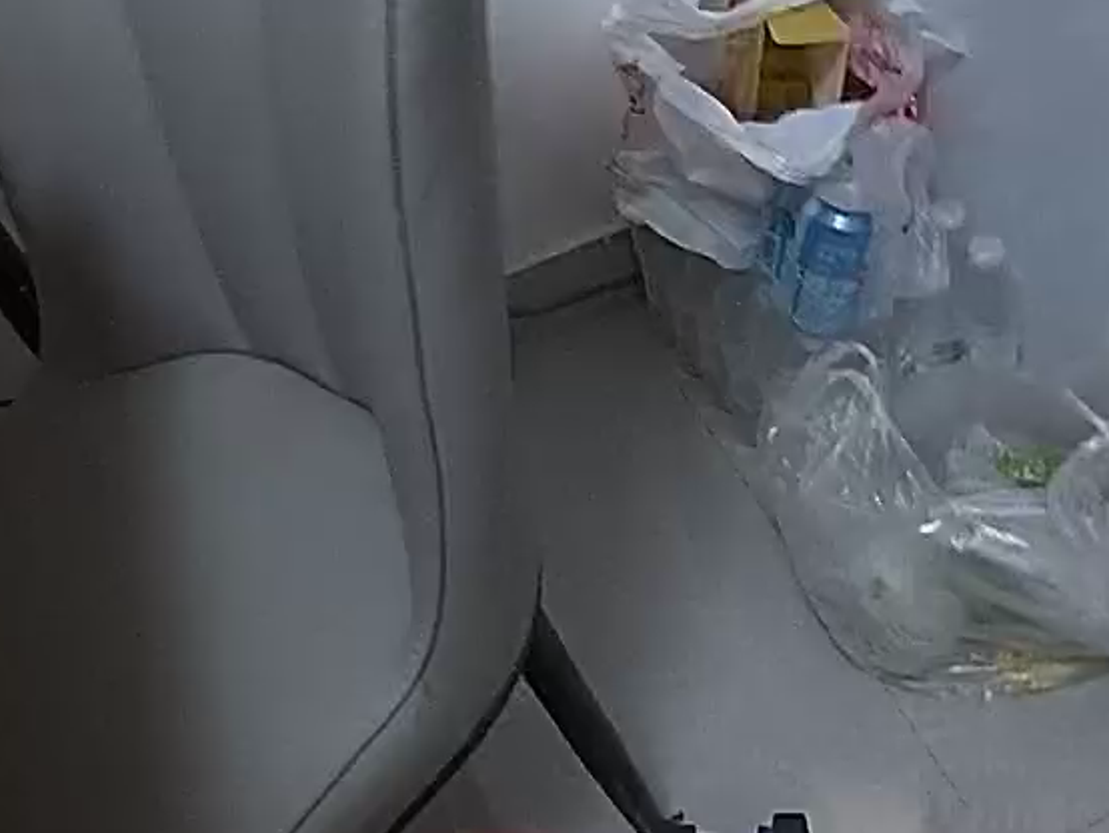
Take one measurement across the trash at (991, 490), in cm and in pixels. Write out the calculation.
Real size ≈ 26.3 cm
Edge pixels: (980, 687), (998, 367)
Apparent size = √((998 - 980)² + (687 - 367)²) = 321 px
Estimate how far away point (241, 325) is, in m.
0.719
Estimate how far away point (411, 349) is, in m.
0.454
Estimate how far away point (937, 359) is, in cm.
100.7
